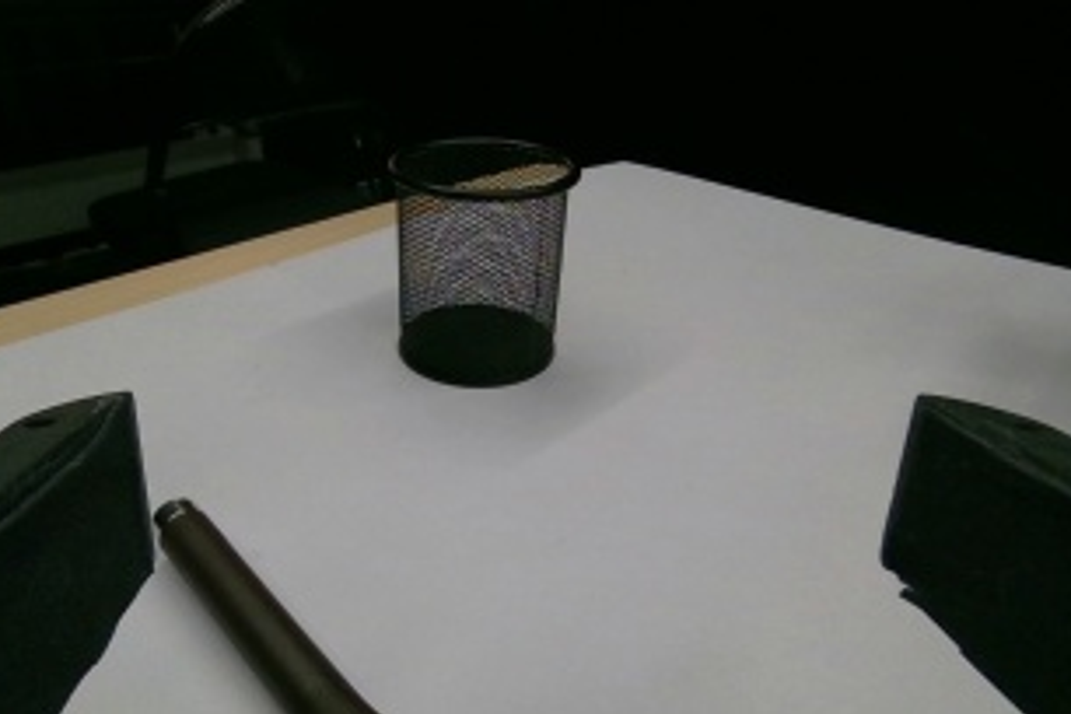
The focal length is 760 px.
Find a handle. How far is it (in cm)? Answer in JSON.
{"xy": [313, 691], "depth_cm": 21.3}
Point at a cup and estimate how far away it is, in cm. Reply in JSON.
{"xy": [470, 253], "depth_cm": 34.0}
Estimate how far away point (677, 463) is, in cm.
33.0
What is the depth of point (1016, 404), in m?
0.38
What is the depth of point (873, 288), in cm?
49.2
